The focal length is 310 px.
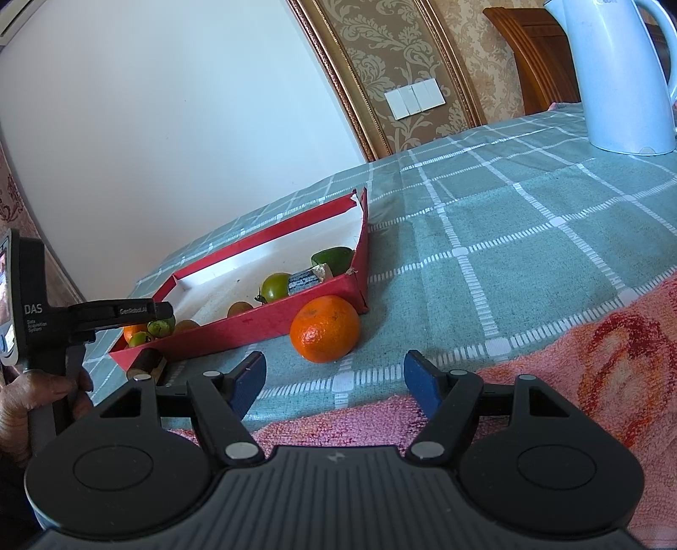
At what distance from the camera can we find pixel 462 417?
0.220 ft

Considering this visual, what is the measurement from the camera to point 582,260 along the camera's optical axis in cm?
16.4

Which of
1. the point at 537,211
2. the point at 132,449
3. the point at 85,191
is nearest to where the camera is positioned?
the point at 132,449

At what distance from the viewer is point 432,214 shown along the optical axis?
1.031ft

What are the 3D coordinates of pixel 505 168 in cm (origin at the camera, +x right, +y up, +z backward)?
(21.6, 14.5, -34.2)

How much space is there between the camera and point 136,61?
70.4 cm

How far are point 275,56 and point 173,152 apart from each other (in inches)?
17.49

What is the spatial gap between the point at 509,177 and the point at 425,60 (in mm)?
697

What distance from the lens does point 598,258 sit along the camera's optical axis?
0.515 ft

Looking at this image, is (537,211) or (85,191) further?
(85,191)

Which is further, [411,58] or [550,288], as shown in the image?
[411,58]

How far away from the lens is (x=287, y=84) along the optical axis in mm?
824

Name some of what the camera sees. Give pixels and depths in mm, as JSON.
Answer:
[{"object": "stray orange", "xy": [325, 329], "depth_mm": 186}]

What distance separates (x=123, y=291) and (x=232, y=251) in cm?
91.4

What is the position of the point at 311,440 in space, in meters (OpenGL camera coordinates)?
(-0.011, -0.075, -0.138)

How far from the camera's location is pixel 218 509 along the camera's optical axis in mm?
39

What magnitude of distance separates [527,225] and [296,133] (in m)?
0.835

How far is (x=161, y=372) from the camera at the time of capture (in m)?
0.270
